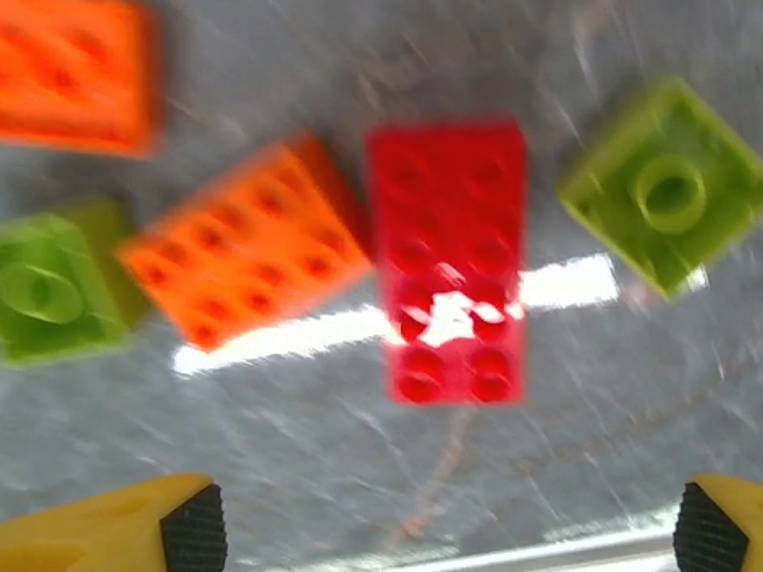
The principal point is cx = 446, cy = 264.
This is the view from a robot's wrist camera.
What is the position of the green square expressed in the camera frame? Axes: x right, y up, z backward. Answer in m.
[0.045, 0.016, -0.127]
